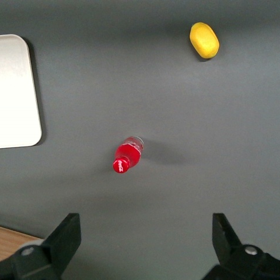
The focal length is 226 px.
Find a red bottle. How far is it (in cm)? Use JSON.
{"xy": [127, 156], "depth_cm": 42.5}
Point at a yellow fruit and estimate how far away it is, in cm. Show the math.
Pixel: (204, 40)
Edges: (194, 24), (214, 56)
Apparent span = √((214 − 194)² + (56 − 24)²) = 38 px
True span ≈ 8.3 cm
Distance from the camera = focal length × true span / apparent span = 226 × 8.3 / 38 = 49.4 cm
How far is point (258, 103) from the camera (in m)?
0.565
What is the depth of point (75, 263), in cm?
63.6
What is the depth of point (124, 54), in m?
0.545
